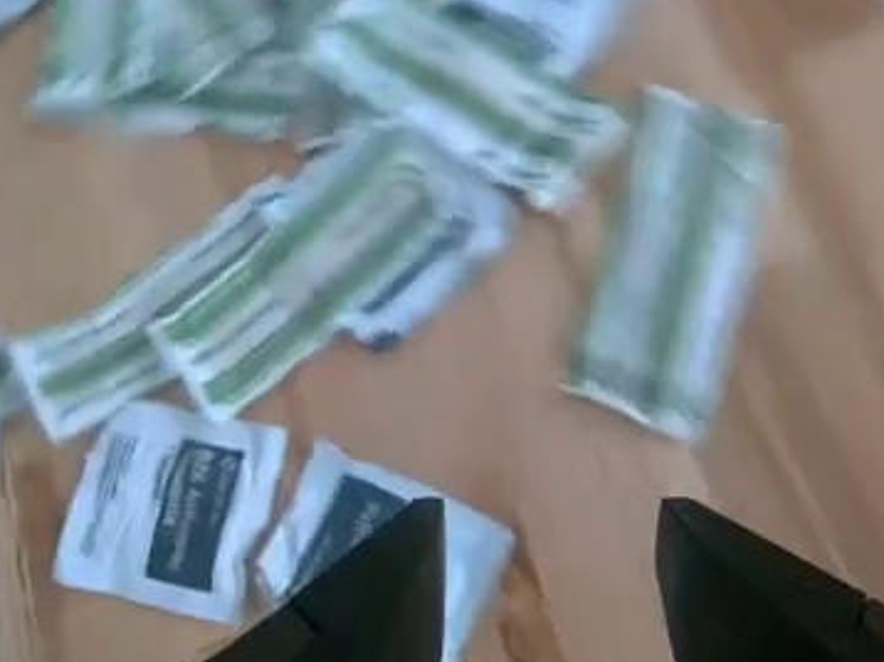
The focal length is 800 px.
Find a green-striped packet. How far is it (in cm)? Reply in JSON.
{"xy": [650, 356], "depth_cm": 19.2}
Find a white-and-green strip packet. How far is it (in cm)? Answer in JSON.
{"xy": [364, 208], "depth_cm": 21.4}
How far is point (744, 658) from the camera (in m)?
0.078
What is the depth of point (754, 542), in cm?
8.9
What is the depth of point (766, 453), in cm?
18.5
